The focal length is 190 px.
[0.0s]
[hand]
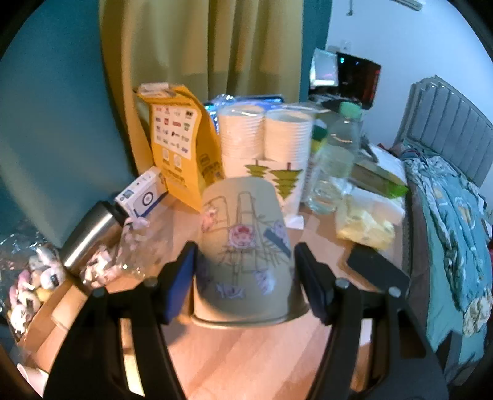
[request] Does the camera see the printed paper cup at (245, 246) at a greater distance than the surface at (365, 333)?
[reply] nope
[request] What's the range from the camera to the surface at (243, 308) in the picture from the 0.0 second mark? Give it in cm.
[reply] 8.0cm
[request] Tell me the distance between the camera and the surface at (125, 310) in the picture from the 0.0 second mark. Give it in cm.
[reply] 6.1cm
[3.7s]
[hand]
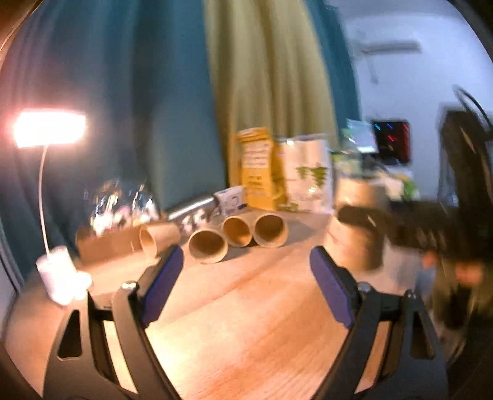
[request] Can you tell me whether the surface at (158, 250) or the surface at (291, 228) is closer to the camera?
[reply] the surface at (158, 250)
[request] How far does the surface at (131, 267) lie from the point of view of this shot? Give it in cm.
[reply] 29.2cm
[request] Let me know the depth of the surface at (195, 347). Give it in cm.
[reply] 14.8cm
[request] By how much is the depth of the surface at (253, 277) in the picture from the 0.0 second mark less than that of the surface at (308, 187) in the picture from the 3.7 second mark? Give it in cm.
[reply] 37.0cm
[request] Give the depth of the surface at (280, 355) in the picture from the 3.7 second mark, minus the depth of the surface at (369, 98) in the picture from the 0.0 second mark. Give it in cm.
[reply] -121.8cm
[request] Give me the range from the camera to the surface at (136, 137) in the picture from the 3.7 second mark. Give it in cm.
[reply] 35.4cm
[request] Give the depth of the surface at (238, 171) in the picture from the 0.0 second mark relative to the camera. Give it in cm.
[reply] 21.7cm
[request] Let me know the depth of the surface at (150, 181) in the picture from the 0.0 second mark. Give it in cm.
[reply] 35.6cm
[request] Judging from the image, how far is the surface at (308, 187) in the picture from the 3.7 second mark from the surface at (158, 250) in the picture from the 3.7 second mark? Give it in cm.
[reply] 37.3cm
